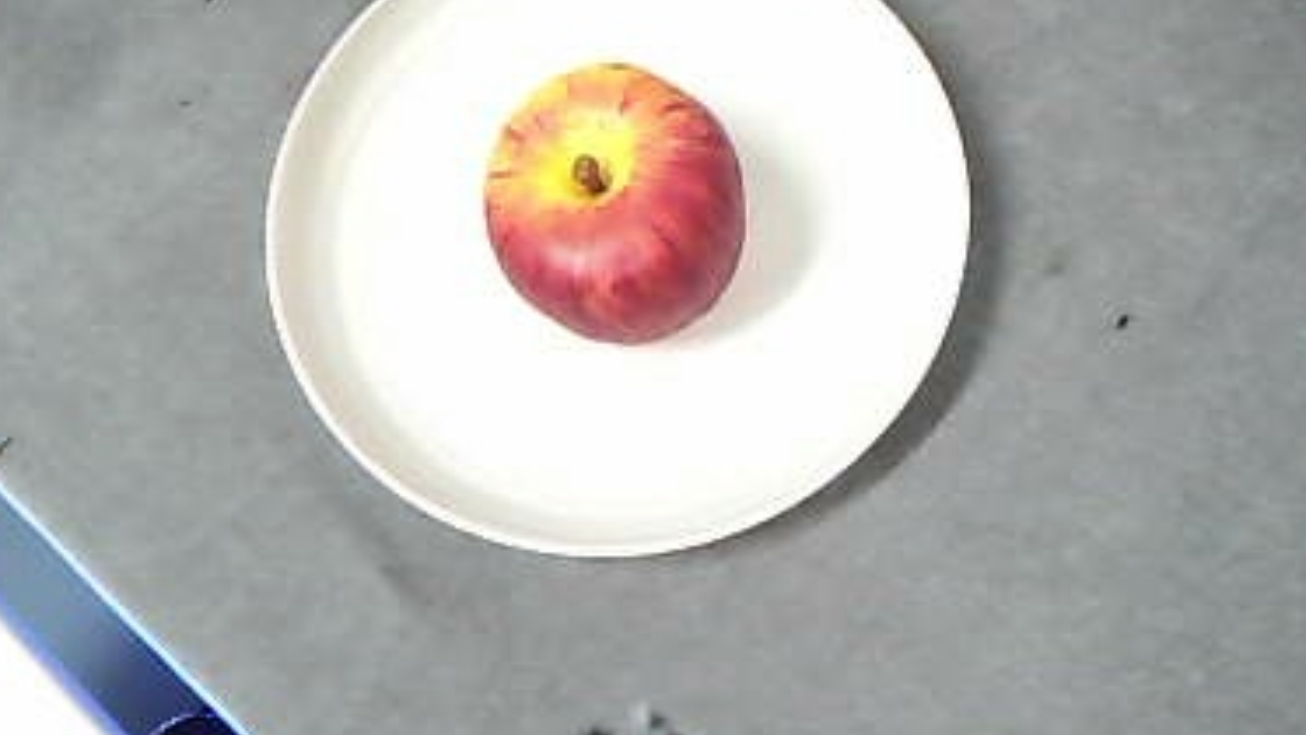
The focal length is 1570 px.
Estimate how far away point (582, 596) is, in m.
0.443
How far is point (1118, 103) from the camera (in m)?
0.469
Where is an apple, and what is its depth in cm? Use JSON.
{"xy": [610, 183], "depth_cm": 40.9}
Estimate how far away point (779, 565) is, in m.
0.441
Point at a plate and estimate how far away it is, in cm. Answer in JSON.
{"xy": [526, 432], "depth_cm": 45.0}
